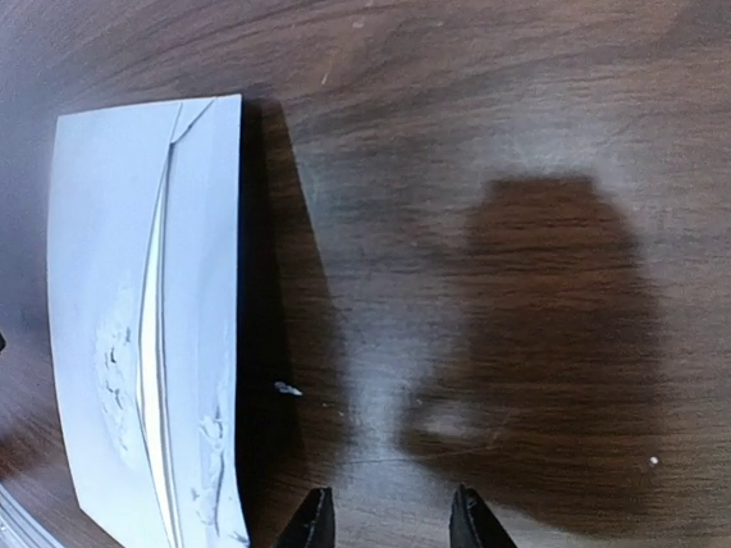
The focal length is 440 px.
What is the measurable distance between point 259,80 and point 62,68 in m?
0.14

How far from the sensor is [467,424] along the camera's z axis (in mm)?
101

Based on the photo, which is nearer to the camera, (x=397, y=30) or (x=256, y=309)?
(x=397, y=30)

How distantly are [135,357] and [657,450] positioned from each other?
0.548ft

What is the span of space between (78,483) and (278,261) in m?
0.20

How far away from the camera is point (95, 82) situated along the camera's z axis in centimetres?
15.3

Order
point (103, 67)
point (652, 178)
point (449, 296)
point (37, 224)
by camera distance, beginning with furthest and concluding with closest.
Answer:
1. point (37, 224)
2. point (103, 67)
3. point (449, 296)
4. point (652, 178)

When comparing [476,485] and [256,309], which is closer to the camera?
[476,485]

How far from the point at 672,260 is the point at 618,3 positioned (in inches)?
2.38

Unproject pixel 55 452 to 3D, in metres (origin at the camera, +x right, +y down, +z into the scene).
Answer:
(-0.195, 0.110, 0.208)

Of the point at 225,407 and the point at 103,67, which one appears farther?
the point at 103,67

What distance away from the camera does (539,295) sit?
91 mm

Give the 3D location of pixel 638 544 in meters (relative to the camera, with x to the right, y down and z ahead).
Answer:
(0.071, 0.072, 0.083)

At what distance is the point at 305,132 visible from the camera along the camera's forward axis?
111 mm

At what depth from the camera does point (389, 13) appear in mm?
98

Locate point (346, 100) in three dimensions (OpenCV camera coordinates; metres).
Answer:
(-0.005, -0.044, 0.105)

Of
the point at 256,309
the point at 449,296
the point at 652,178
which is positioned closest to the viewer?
the point at 652,178

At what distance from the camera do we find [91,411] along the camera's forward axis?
0.17 meters

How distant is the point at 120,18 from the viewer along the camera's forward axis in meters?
0.14

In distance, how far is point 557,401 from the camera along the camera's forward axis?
9.1 cm

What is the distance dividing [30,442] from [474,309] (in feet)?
1.04

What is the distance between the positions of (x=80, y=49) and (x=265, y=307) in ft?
0.54

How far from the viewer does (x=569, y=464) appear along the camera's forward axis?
9.1 centimetres
